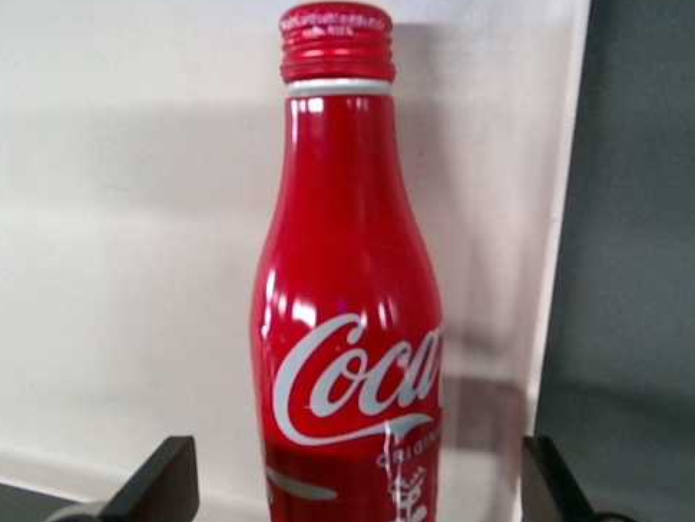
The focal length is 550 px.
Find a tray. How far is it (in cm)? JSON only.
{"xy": [95, 200], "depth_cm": 20.0}
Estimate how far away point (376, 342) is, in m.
0.133
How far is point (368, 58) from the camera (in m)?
0.135
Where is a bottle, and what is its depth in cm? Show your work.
Position in the image: (350, 386)
Edges: (254, 301), (439, 301)
Apparent size = 439 - 254 = 185 px
True size ≈ 4.8 cm
Depth = focal length · true size / apparent size = 550 · 4.8 / 185 = 14.3 cm
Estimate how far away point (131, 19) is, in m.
0.179
